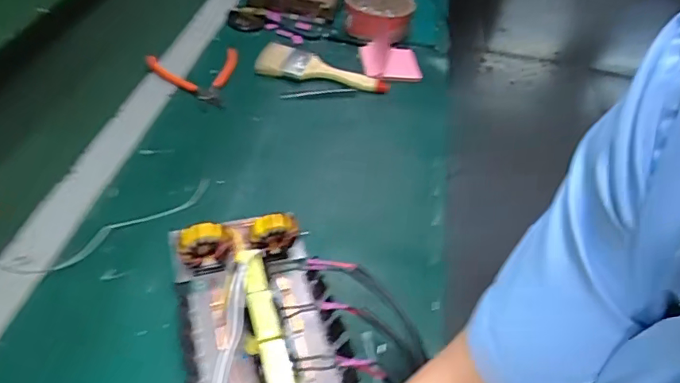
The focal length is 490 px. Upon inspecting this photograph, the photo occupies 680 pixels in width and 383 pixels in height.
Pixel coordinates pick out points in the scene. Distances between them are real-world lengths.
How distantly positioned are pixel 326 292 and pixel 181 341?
0.136 m

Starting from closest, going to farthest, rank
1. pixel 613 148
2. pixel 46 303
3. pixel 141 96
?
pixel 613 148 → pixel 46 303 → pixel 141 96

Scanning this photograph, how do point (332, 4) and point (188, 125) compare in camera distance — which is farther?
point (332, 4)

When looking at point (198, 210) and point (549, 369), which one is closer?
point (549, 369)

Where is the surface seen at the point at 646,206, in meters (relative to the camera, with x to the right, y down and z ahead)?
(0.119, 0.006, 0.192)

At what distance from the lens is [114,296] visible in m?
0.470

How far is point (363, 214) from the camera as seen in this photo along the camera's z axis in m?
0.607

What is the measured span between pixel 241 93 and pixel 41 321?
0.398 m

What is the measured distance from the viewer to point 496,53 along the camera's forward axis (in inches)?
96.24

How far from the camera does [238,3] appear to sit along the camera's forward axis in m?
1.004

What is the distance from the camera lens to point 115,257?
0.495 m

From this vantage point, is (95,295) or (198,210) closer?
(95,295)

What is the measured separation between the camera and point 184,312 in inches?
17.92

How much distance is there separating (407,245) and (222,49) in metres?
0.433

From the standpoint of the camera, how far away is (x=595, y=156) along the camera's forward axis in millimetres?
222

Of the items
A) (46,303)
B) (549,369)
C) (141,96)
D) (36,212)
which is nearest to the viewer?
(549,369)

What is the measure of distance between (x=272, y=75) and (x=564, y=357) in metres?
0.613

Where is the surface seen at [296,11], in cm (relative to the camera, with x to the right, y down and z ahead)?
(-9.1, -37.8, 103.8)

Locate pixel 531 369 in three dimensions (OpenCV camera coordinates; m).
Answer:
(0.097, 0.090, 0.251)

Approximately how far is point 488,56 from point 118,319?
231.9 centimetres

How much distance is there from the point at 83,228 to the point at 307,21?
2.415 ft

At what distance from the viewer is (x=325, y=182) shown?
63.9 centimetres

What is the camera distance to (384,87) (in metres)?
0.764
